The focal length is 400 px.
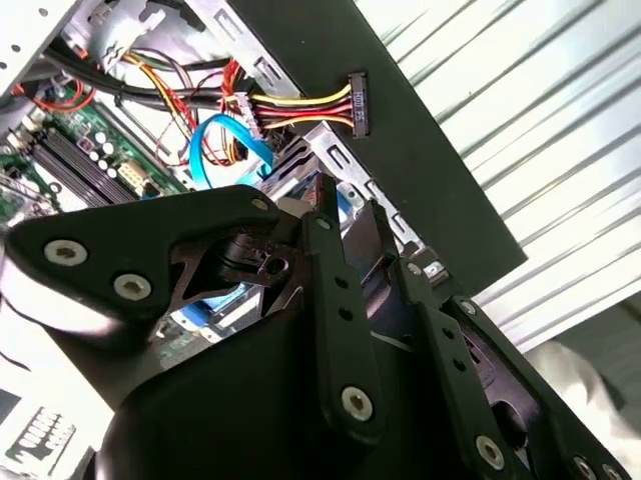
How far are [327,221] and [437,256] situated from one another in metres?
0.098

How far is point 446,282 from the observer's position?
0.207 m

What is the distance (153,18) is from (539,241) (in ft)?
1.264

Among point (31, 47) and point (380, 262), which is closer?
point (380, 262)

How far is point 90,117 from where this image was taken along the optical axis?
313mm

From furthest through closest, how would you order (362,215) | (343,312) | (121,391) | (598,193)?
(598,193) > (362,215) > (343,312) > (121,391)

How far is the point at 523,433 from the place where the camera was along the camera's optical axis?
0.306ft

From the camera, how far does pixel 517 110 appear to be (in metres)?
0.337

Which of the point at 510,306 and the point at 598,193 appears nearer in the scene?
the point at 598,193

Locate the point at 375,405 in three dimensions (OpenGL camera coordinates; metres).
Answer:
(0.009, -0.028, -0.066)

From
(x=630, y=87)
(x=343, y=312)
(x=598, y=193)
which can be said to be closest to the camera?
(x=343, y=312)

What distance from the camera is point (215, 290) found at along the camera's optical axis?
0.106 metres

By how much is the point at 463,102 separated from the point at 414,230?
0.193 meters

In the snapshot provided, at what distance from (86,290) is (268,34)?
0.406 feet

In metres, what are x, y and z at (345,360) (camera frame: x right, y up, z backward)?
(0.005, -0.022, -0.071)

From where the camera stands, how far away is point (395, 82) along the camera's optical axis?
15.9 centimetres

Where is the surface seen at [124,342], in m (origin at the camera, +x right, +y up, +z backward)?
(-0.033, -0.018, -0.067)

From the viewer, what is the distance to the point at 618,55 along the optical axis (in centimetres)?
31.7

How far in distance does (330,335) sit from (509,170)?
345 millimetres

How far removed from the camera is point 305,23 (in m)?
0.149

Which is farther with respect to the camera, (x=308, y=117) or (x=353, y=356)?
(x=308, y=117)

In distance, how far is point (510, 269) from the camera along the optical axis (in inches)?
7.96

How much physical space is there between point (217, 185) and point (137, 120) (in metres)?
0.083
